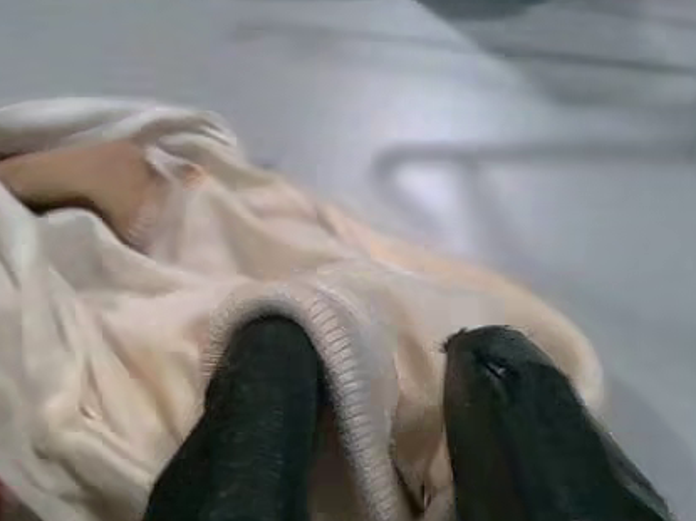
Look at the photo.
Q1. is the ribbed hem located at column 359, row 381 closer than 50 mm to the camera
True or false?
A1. False.

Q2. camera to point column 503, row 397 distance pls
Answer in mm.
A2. Around 75 mm.

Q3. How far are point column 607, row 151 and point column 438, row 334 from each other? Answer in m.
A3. Around 0.122 m.

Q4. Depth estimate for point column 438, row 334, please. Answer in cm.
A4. Around 11.2 cm.

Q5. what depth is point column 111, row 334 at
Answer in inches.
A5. Around 6.0 in.

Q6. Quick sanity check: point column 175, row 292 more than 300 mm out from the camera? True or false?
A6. False.

